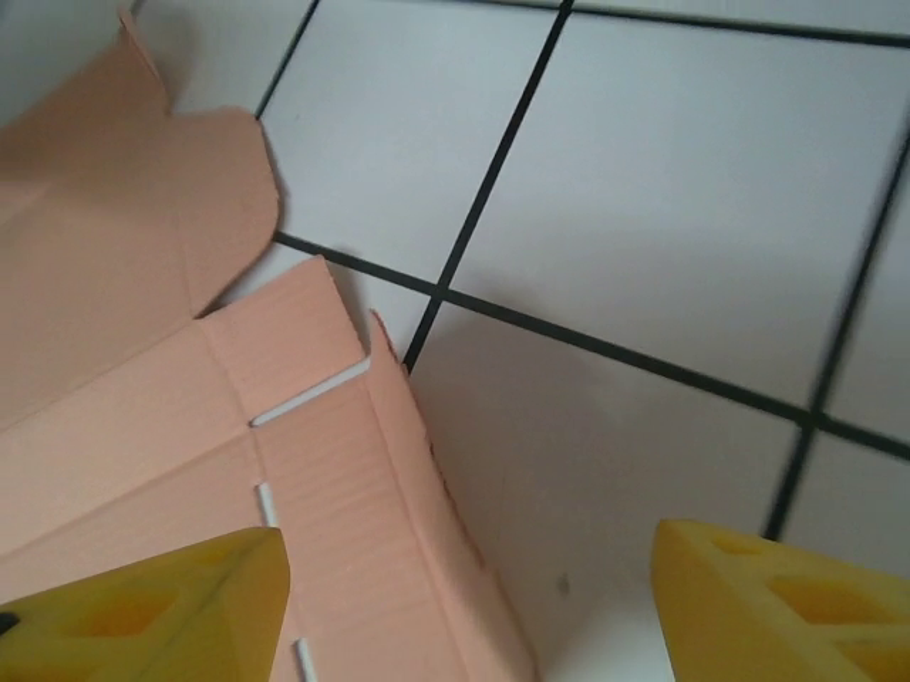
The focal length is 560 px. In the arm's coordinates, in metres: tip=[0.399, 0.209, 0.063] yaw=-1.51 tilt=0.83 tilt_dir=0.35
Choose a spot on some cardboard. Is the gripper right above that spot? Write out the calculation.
Cardboard: at (137, 209)
Spot straight below the gripper: (529, 547)
Gap right in the picture ≈ -0.148 m
Gap up in the picture ≈ 0.125 m
Picture right, in the arm's axes = (cos(yaw), sin(yaw)) = (cos(-1.51), sin(-1.51)) = (0.061, -0.998)
Picture up, in the arm's axes = (-sin(yaw), cos(yaw)) = (0.998, 0.061)
Move = gap right × picture right + gap up × picture up = -0.148 × (0.061, -0.998) + 0.125 × (0.998, 0.061) = (0.116, 0.155) m
New position = tip + move = (0.399, 0.209) + (0.116, 0.155) = (0.515, 0.364) m
Distance to move = √(0.116² + 0.155²) = 0.194 m
Lined up (within 0.02 m)? 0.194 ≥ 0.02, so no
